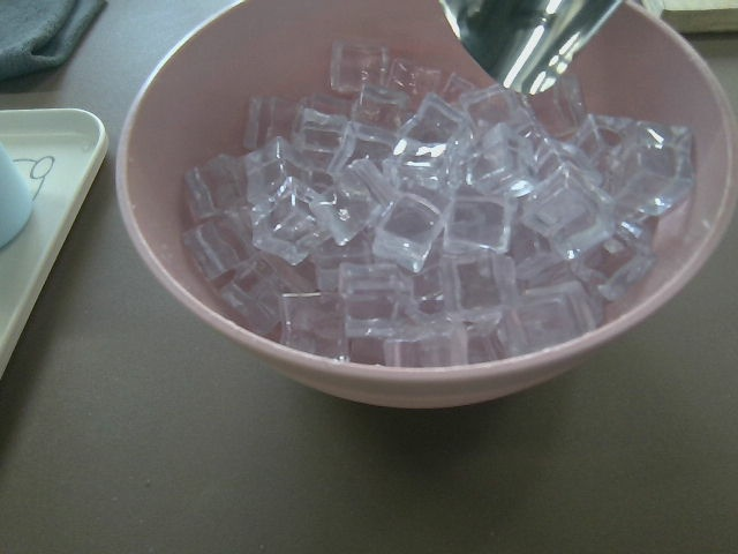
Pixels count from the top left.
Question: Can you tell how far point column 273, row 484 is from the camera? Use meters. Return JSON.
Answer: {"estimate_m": 0.210}

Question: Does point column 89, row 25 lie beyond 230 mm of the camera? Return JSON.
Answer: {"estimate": true}

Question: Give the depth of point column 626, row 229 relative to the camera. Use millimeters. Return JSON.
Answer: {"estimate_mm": 182}

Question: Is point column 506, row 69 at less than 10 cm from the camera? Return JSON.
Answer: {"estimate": false}

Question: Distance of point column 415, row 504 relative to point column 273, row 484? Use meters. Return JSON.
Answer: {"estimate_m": 0.055}

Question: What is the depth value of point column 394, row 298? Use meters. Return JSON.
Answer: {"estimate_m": 0.185}

